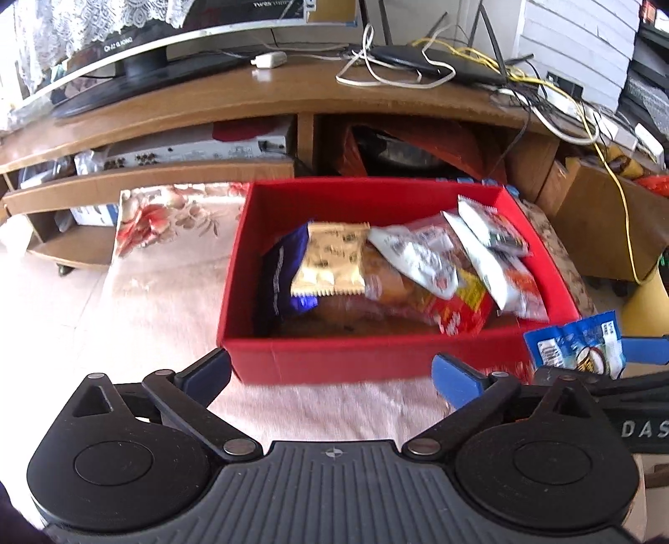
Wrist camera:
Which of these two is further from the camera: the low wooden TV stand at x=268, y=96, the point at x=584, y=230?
point at x=584, y=230
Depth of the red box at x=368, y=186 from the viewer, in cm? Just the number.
30.6
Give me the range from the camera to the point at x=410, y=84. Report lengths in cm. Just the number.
35.7
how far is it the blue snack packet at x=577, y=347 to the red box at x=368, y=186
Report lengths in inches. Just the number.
9.4
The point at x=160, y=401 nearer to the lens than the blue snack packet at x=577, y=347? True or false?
True
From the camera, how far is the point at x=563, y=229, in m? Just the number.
0.425
